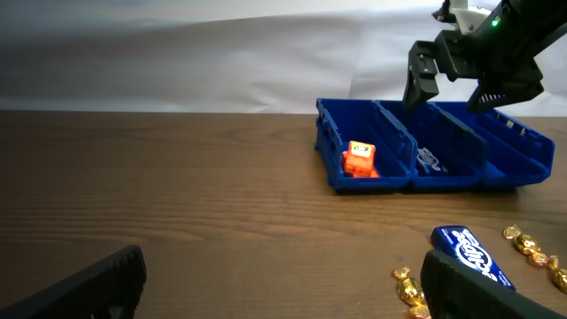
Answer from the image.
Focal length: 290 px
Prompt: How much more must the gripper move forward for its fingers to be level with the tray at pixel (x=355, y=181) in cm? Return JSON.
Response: {"result_cm": 25.5}

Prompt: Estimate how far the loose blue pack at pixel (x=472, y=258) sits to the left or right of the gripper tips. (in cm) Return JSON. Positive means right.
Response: {"right_cm": 18.4}

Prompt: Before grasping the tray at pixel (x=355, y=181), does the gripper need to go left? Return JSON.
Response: {"result": false}

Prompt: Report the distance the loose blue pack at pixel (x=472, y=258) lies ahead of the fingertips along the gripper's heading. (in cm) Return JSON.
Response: {"result_cm": 15.0}

